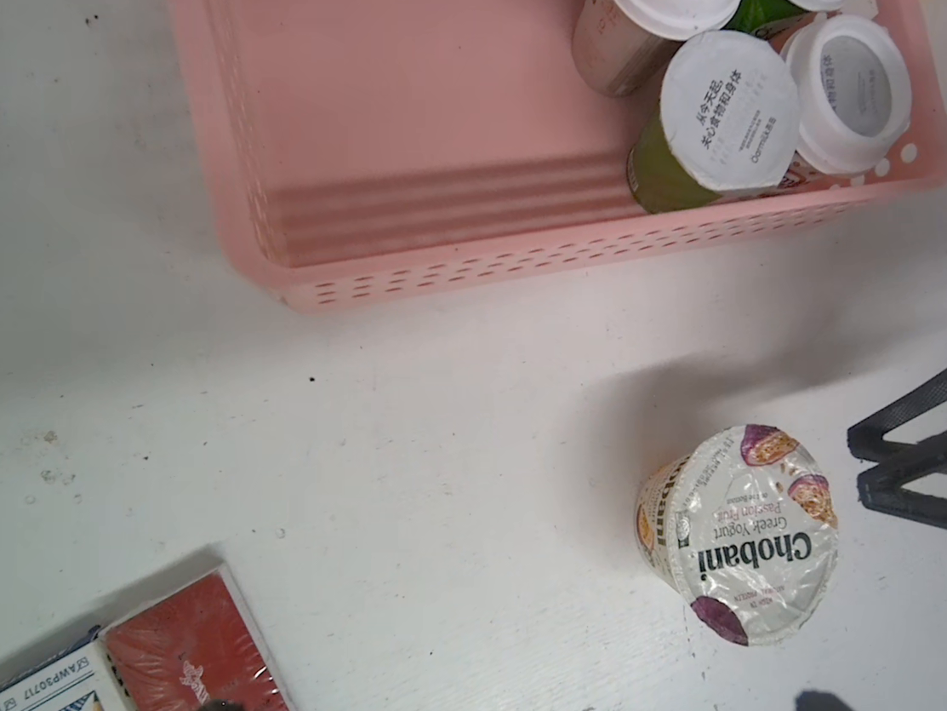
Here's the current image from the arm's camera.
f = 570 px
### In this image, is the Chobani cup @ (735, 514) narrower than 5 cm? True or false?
false

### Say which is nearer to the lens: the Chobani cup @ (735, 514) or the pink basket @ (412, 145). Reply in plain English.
Going with the Chobani cup.

